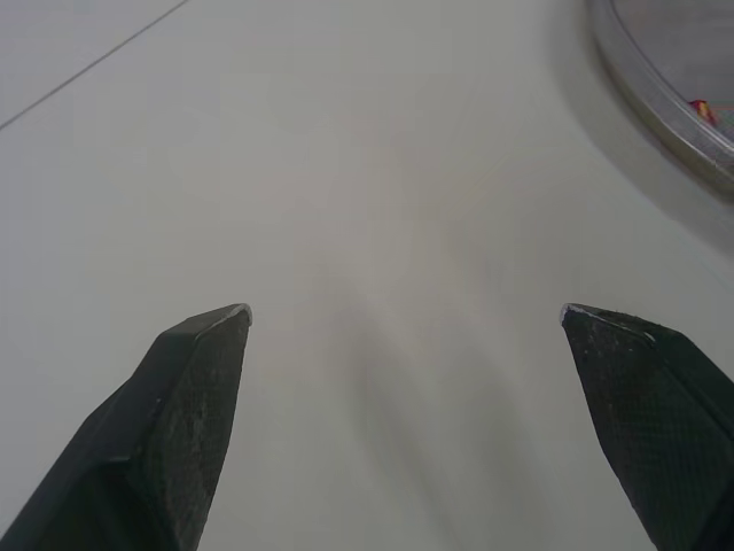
the spot at pixel column 422, row 308 depth from viewpoint - 15 cm
range to the spot at pixel column 213, row 452 - 8 cm
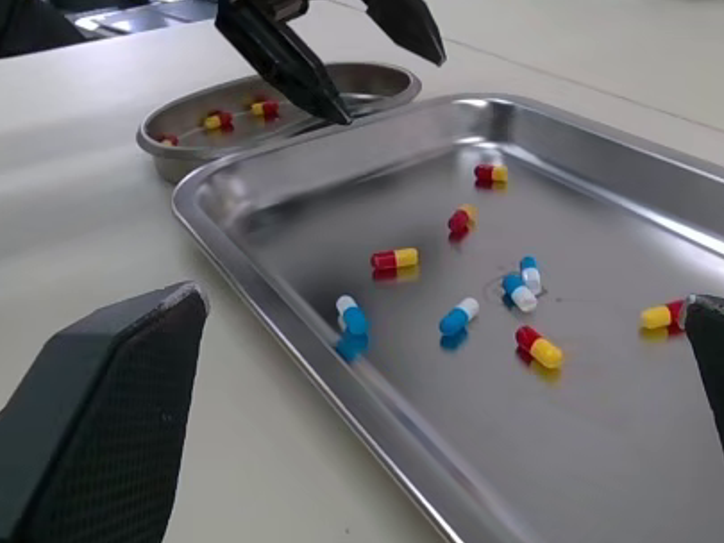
the spot at pixel column 608, row 367 depth from viewpoint - 23 cm
range to the spot at pixel column 680, row 211 - 30 cm
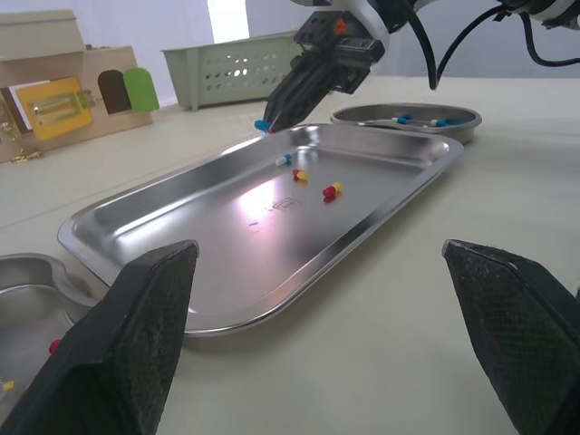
the spot at pixel column 224, row 158 depth from viewpoint - 36 cm
range to the spot at pixel column 539, row 323 - 6 cm
